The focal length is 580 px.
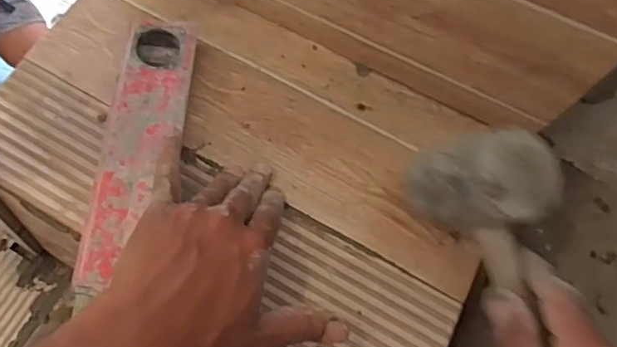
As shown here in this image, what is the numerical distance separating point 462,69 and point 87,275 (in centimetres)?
31.7

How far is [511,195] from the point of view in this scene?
0.37 metres

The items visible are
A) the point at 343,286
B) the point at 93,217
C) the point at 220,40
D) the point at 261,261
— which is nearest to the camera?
the point at 261,261

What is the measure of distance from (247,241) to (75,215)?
15.2 cm

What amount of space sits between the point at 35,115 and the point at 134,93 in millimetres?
86

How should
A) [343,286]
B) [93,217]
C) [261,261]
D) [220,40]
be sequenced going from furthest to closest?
[220,40] → [343,286] → [93,217] → [261,261]

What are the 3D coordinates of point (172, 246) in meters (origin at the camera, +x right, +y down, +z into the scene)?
(-0.081, 0.043, 0.335)

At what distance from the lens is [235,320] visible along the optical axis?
1.108 ft

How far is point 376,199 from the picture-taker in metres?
0.47

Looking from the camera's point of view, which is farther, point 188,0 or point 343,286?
point 188,0

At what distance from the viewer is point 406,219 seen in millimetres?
466

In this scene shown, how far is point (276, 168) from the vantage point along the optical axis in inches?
18.20

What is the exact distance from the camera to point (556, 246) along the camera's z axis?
1.700ft

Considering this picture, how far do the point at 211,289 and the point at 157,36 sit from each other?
0.803 ft

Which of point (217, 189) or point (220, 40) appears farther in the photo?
point (220, 40)

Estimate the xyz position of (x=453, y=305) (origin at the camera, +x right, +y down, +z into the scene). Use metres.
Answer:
(0.101, 0.094, 0.449)

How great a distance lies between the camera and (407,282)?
450 millimetres

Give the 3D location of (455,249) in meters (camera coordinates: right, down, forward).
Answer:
(0.106, 0.056, 0.464)

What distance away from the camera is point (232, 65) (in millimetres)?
490

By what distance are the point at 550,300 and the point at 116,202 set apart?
0.29 metres

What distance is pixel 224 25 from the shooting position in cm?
50.8

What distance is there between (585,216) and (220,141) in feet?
1.05
